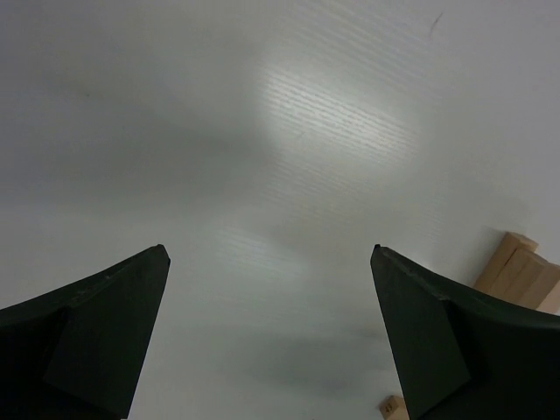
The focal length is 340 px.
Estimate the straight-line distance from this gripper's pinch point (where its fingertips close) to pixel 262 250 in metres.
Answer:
0.106

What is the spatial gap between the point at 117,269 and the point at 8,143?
13.6cm

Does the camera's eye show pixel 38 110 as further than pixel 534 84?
No

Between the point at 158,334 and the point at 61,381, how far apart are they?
8.02 inches

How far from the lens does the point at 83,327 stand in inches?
3.41

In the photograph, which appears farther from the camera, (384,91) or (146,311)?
(384,91)

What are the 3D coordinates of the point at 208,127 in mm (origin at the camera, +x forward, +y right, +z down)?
(207, -45, -50)

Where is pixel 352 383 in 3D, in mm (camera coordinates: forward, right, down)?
(348, 70, 177)

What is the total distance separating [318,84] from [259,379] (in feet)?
0.852

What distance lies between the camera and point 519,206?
29.2 centimetres

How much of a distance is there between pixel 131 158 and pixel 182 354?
169 millimetres

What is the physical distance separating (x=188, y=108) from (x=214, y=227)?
0.268 feet

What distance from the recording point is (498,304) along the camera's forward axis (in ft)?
0.268

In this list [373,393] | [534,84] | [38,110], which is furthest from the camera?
[373,393]

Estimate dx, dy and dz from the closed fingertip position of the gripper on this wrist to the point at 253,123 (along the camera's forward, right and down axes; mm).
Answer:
(63, -12, -72)

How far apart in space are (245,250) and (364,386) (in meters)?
0.216

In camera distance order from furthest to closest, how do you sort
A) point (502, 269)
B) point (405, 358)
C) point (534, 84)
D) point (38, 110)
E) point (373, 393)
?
1. point (373, 393)
2. point (502, 269)
3. point (534, 84)
4. point (38, 110)
5. point (405, 358)

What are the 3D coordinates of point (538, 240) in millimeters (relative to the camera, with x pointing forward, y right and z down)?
(316, 238, 28)

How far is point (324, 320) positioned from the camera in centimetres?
30.1

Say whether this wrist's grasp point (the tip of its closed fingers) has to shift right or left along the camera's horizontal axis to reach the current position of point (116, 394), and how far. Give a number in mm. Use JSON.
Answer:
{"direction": "left", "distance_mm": 44}

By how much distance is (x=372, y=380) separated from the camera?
35.3 cm

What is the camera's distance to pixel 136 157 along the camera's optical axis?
20.6cm

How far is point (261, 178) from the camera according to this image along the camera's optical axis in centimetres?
22.9

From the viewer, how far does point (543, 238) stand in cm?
31.6

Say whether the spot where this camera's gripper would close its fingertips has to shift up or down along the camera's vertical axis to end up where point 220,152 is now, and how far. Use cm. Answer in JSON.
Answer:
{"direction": "up", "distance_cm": 5.5}

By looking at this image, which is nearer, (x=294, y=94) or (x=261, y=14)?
(x=261, y=14)

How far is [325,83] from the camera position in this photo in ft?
0.692
